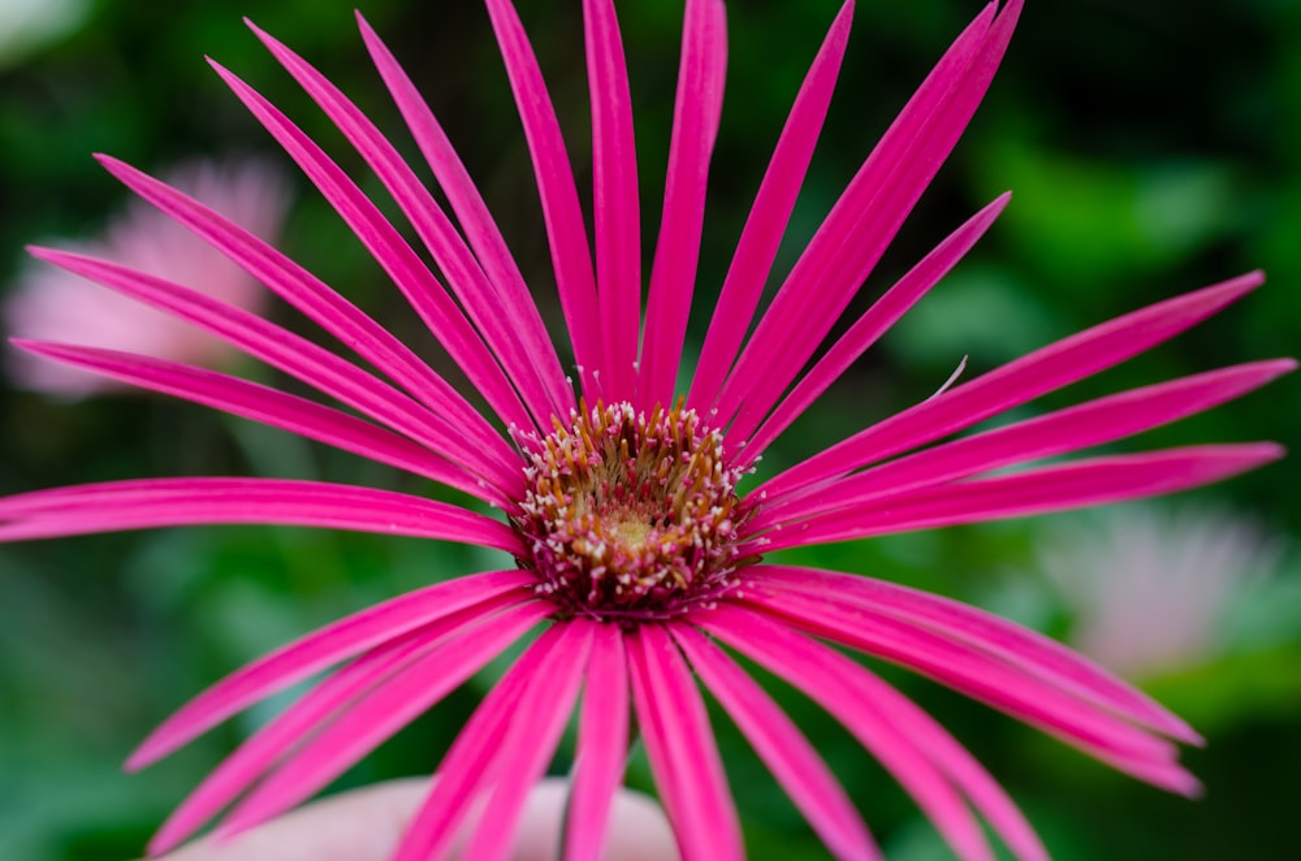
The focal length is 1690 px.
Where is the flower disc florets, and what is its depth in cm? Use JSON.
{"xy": [630, 513], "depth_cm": 15.9}
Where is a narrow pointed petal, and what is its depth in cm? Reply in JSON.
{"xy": [1034, 493], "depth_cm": 12.8}
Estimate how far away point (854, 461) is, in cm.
14.3
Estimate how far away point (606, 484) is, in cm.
15.9
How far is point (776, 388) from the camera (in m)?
0.15
